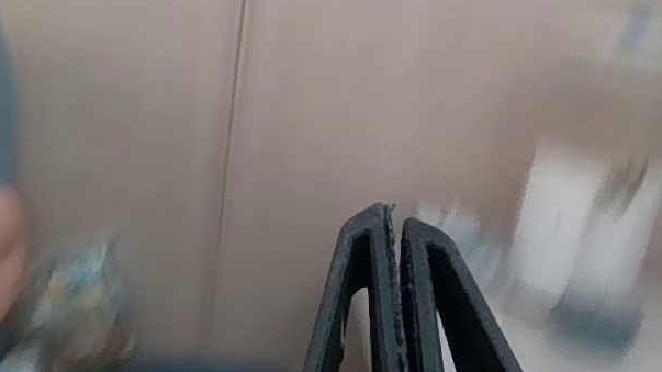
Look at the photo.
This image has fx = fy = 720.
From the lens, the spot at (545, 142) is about 4.7 feet away.
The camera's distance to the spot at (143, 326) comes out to 4.8 feet.
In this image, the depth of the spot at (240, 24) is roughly 4.3 feet.
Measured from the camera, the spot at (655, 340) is 3.7 feet away.
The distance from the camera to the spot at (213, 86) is 4.4 feet.
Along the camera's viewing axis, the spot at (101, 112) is 4.4 feet out.
